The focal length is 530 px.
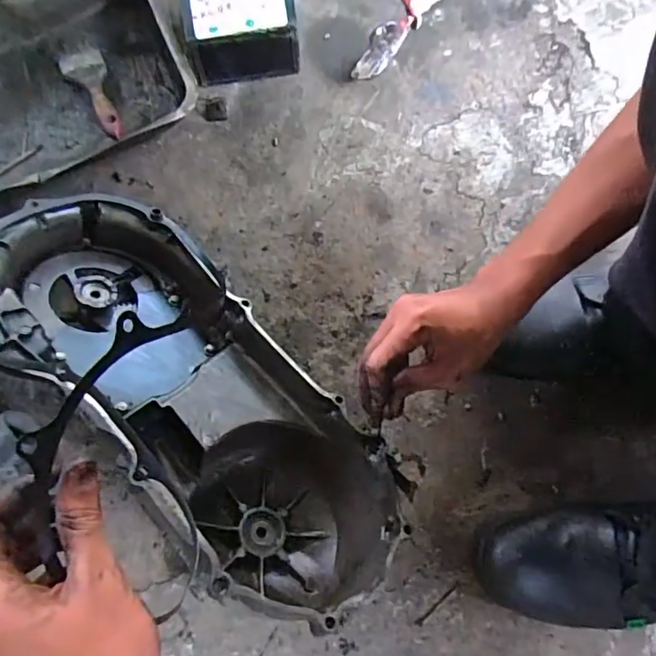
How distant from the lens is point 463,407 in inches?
19.97

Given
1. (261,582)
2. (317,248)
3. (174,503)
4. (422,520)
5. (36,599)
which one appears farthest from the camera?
(317,248)

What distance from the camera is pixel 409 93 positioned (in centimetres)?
57.7

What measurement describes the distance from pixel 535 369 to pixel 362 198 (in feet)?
0.792

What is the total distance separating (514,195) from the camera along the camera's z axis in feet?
1.804

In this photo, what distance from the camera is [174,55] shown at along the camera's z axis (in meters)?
0.536

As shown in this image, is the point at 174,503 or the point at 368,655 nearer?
the point at 174,503

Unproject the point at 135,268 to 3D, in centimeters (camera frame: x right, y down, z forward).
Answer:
(-18.6, -5.6, 50.2)

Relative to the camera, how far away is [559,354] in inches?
18.94

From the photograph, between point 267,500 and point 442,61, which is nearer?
point 267,500

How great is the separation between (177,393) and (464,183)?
35.7 centimetres

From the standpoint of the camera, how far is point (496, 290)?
401mm

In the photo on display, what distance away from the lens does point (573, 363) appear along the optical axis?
1.576 feet

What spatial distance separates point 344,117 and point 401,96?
0.218 feet

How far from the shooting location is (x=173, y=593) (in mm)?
464

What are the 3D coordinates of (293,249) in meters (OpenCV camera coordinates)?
(-0.037, -0.079, 0.542)

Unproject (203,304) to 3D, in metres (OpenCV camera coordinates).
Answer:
(-0.121, -0.022, 0.503)

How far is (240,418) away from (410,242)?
25.0cm

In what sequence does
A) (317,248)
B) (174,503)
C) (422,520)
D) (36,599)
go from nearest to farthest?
(36,599)
(174,503)
(422,520)
(317,248)

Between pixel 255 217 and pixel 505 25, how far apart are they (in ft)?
1.130

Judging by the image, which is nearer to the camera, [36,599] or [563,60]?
[36,599]

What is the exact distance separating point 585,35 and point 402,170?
0.821ft

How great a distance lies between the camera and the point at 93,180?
0.545 meters
